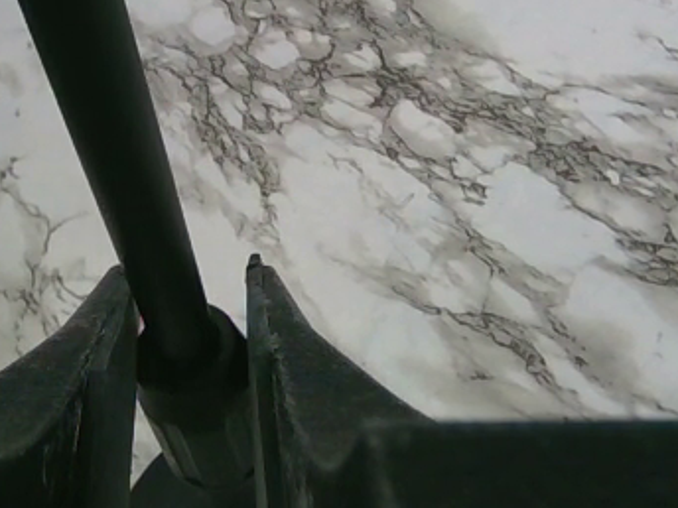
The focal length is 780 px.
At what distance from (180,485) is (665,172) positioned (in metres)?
0.236

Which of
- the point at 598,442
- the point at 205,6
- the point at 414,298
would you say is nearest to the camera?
the point at 598,442

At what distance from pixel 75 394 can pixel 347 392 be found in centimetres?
3.1

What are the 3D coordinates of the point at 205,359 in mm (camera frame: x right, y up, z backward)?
(-23, -18, -131)

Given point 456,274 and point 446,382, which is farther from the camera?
point 456,274

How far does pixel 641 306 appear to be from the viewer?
0.311m

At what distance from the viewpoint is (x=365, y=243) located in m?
0.330

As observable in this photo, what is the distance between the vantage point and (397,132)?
36.4cm

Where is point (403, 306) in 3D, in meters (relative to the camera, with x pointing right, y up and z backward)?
(0.024, -0.020, -0.314)

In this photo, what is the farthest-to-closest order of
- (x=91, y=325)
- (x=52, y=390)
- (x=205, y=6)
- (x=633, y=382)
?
(x=205, y=6) > (x=633, y=382) > (x=91, y=325) > (x=52, y=390)

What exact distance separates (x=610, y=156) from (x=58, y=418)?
0.315 metres

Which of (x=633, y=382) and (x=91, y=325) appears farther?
(x=633, y=382)

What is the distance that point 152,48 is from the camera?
40.5cm

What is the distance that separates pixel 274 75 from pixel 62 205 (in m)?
0.125

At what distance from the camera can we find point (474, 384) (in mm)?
295

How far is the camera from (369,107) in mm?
373

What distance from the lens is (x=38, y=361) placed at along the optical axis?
0.316ft

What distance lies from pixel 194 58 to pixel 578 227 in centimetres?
20.8

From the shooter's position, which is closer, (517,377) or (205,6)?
(517,377)

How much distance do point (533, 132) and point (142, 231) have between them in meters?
0.285

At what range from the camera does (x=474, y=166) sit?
1.153 ft

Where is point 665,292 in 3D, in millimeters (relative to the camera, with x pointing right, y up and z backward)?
(122, -14, -314)

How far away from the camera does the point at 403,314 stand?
1.022 feet
